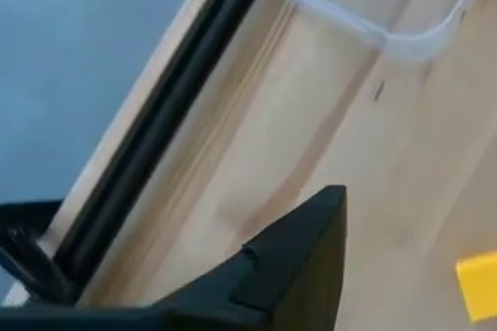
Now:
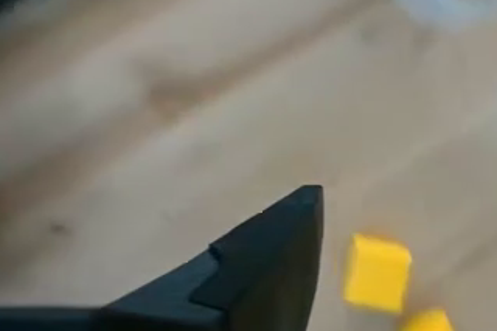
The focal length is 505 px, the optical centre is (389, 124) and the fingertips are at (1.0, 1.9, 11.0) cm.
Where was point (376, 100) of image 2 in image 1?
[414, 140]
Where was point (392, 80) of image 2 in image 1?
[417, 117]
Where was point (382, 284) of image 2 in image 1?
[494, 292]
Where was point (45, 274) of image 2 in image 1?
out of view
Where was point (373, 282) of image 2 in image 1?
[485, 295]
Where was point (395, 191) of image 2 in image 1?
[469, 206]
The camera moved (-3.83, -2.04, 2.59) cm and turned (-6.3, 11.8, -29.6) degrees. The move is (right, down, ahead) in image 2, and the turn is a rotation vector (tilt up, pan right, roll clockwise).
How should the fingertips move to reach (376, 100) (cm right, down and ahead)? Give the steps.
Match in image 1: (414, 140)
Lens distortion: small
With the camera's turn undone = (414, 140) rotated by (6.3, -11.8, 29.6) degrees = (317, 70)
Parallax in x = 317 − 376 = -59 px
Pixels from centre = 317 − 389 = -72 px
Depth = (focal length × move right − pixels from centre × move ahead) / parallax = (505 × (-3.83) − (-72) × 2.59) / (-59) = (-1934.15 − (-186.48)) / (-59) = -1747.67 / (-59) = 29.6 cm
Right of the camera = (x − centre x) × depth / focal length = (376 − 389) × 29.6 / 505 = -0.8 cm
Down from the camera = (y − centre y) × depth / focal length = (100 − 124) × 29.6 / 505 = -1.4 cm
From the fingertips = (right, down, depth) − fingertips = (-0.8, -1.4, 29.6) − (1.0, 1.9, 11.0) = (-1.8, -3.3, 18.6) cm
Between the fingers? no
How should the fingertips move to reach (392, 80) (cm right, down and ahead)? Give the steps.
Match in image 1: (417, 117)
Lens distortion: small
With the camera's turn undone = (417, 117) rotated by (6.3, -11.8, 29.6) degrees = (331, 52)
Parallax in x = 331 − 392 = -61 px
Pixels from centre = 331 − 389 = -58 px
Depth = (focal length × move right − pixels from centre × move ahead) / parallax = (505 × (-3.83) − (-58) × 2.59) / (-61) = (-1934.15 − (-150.22)) / (-61) = -1783.93 / (-61) = 29.2 cm
Right of the camera = (x − centre x) × depth / focal length = (392 − 389) × 29.2 / 505 = 0.2 cm
Down from the camera = (y − centre y) × depth / focal length = (80 − 124) × 29.2 / 505 = -2.5 cm
From the fingertips = (right, down, depth) − fingertips = (0.2, -2.5, 29.2) − (1.0, 1.9, 11.0) = (-0.8, -4.4, 18.2) cm
Between the fingers? no
